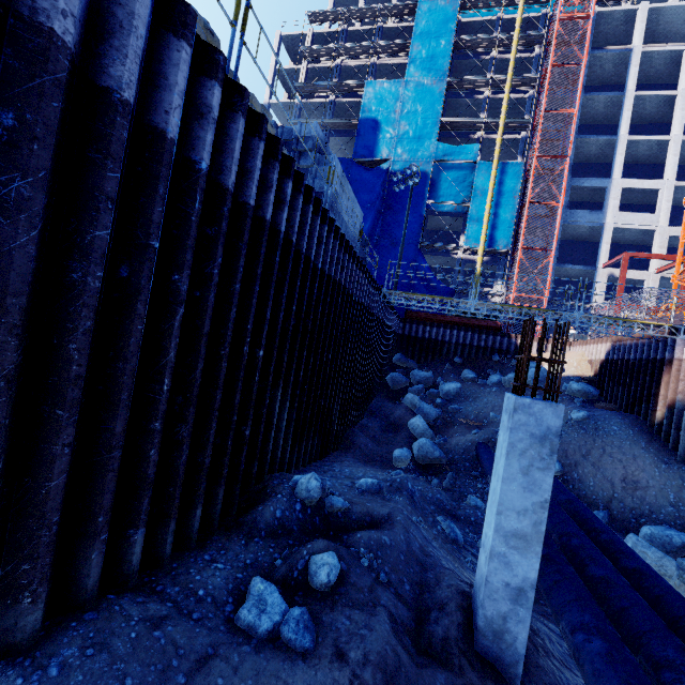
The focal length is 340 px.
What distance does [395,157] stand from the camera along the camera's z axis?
3356 cm

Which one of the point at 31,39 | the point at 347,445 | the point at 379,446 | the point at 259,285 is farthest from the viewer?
the point at 379,446

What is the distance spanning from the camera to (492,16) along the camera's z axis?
33562 mm

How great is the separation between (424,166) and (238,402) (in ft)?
112

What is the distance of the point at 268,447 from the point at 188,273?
3.93 metres

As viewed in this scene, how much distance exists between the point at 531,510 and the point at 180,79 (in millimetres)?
6293

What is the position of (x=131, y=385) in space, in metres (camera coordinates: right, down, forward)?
(-2.00, 0.41, 3.25)

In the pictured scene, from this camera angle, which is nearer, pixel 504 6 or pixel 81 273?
pixel 81 273

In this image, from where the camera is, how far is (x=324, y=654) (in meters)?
3.53

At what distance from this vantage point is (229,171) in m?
4.15

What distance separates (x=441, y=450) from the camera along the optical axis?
15148 millimetres

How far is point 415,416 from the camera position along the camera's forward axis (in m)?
16.0

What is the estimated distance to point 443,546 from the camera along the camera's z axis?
24.4ft

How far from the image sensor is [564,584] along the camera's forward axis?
541 centimetres

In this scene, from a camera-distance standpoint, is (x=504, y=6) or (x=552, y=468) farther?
(x=504, y=6)

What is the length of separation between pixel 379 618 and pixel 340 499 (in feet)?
7.22

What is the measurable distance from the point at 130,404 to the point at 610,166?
4589 centimetres

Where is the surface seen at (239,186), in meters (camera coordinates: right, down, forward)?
(-1.37, -2.07, 4.55)

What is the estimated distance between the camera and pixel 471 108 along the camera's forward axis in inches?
1395

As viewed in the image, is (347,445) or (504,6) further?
(504,6)

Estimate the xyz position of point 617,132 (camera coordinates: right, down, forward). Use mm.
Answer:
(27378, -20974, 34156)

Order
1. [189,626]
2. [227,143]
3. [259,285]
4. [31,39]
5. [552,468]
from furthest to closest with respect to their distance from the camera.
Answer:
[259,285]
[552,468]
[227,143]
[189,626]
[31,39]

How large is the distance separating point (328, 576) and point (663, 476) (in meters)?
15.4
